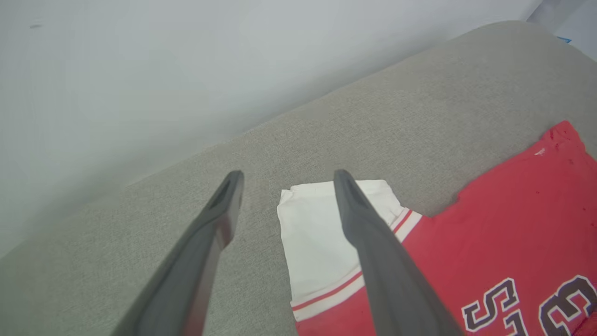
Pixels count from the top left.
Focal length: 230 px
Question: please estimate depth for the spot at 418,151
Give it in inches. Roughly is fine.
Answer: 12 inches

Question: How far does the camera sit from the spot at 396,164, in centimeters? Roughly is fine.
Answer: 30 centimeters

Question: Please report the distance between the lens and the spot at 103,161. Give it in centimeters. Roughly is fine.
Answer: 40 centimeters

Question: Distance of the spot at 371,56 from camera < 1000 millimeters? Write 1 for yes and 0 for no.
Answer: 1

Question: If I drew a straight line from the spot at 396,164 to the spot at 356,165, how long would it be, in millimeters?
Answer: 52 millimeters

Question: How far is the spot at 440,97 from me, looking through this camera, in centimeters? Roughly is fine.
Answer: 36 centimeters

